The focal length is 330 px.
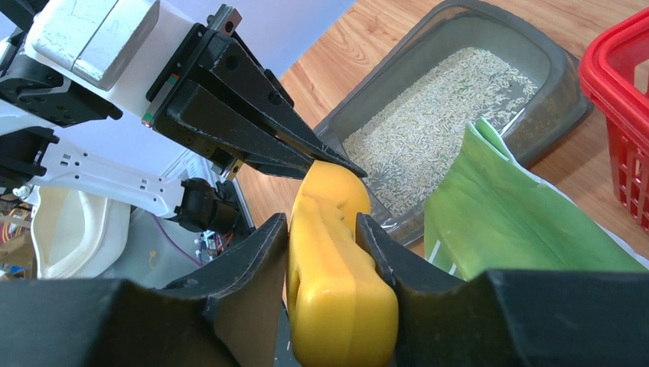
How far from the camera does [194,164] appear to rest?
0.85 meters

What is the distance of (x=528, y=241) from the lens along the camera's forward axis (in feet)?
0.63

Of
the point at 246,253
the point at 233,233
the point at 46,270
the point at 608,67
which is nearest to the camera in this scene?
the point at 246,253

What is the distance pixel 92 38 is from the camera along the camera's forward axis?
0.12 meters

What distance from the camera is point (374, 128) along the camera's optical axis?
0.57 meters

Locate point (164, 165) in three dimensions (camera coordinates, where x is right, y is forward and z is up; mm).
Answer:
(-431, 901, 45)

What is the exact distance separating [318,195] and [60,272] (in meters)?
0.97

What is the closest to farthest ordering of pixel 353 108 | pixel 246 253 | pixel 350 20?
pixel 246 253 < pixel 353 108 < pixel 350 20

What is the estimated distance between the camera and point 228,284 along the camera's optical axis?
0.07 meters

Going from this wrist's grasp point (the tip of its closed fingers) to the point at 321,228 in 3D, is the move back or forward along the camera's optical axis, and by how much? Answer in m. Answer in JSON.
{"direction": "back", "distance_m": 0.036}

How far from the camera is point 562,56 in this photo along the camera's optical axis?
1.088 feet

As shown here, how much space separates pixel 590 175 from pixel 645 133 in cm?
24.7

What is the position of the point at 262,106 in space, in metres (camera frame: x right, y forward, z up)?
(-0.034, 0.189, 0.043)

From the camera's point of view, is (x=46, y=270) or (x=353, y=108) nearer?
(x=353, y=108)

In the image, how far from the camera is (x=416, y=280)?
73mm

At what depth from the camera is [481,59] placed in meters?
0.50

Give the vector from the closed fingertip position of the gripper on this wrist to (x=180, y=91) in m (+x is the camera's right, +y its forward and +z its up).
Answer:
(-0.066, 0.017, 0.064)

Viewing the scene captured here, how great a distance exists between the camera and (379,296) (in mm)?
76

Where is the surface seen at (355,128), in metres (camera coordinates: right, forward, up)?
(0.061, 0.582, 0.095)

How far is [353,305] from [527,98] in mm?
486

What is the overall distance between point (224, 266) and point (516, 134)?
0.36 metres

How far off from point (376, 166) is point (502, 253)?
1.131 feet

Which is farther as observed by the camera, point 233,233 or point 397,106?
point 233,233

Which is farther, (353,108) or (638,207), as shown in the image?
(353,108)

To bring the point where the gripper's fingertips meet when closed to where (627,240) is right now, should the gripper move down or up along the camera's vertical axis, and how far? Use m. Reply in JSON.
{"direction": "down", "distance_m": 0.044}

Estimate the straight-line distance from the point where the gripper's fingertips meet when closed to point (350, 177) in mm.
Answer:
59

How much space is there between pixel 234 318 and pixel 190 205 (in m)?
0.55
